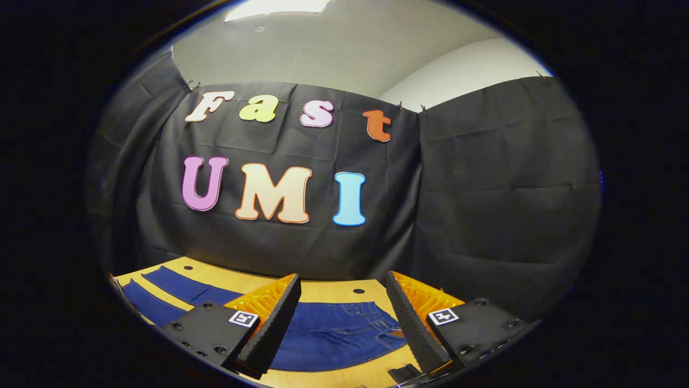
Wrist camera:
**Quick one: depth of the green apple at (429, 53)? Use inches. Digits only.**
Not found.

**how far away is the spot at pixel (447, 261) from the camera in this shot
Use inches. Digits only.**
31.5

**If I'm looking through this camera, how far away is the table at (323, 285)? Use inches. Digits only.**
29.3

